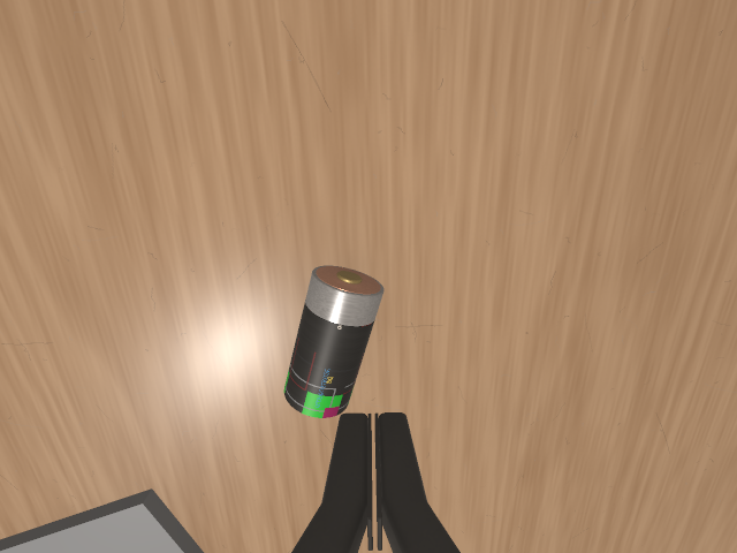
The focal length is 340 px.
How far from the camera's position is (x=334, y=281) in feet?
0.368

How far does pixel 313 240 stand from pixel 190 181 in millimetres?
47

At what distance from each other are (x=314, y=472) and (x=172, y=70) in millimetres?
174

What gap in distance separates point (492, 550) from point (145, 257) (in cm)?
22.7

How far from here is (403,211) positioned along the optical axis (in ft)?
0.410

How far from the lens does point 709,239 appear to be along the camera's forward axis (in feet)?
0.436

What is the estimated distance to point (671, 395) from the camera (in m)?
0.157

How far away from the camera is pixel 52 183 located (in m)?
0.117

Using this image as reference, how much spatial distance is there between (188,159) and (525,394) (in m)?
0.167

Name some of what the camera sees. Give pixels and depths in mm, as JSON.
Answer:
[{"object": "battery", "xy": [332, 340], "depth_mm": 112}]

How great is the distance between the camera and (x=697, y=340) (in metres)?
0.148

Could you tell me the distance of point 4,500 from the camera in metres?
0.162

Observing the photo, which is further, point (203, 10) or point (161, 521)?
point (161, 521)

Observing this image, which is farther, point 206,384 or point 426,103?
point 206,384

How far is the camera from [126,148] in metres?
0.114

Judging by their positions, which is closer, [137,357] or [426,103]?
[426,103]

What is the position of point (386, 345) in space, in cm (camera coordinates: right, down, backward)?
(0.8, 2.9, -14.3)

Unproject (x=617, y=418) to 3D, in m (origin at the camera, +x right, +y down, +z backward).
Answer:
(0.118, 0.067, -0.160)
